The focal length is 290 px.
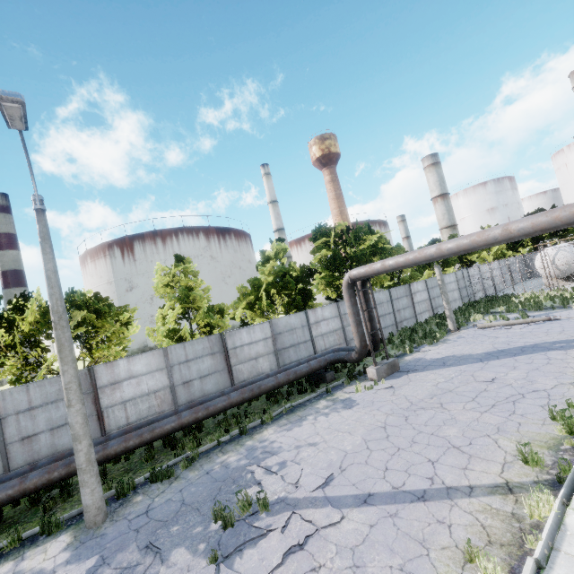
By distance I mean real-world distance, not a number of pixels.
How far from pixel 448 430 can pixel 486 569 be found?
4156 millimetres

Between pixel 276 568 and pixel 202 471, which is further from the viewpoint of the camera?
pixel 202 471

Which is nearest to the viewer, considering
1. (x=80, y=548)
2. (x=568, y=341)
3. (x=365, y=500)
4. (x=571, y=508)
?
(x=571, y=508)

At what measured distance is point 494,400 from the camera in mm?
9164

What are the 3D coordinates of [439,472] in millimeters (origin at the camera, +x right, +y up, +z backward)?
(3453, -4207, -6520)

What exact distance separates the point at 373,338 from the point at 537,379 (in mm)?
6340

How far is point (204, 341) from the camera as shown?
48.1ft

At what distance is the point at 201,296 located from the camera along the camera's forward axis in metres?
16.7

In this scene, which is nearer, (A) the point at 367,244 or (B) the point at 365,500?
(B) the point at 365,500

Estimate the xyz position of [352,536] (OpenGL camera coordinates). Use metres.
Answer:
(1.23, -4.65, -5.34)

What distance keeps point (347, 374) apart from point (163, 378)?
28.9ft

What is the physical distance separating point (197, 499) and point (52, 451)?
7282mm

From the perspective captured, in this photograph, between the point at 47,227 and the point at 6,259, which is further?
the point at 6,259

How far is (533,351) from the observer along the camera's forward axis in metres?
12.7

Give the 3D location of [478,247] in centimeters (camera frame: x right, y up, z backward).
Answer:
(621, 127, -931)

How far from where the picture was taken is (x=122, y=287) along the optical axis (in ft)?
245

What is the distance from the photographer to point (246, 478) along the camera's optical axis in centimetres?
788

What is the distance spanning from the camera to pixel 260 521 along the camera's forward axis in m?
6.17

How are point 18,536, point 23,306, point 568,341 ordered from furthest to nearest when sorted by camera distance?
point 23,306 → point 568,341 → point 18,536

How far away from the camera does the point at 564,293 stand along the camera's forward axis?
870 inches

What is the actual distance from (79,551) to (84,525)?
109 cm

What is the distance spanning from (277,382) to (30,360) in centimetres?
6449

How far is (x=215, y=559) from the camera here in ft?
17.9
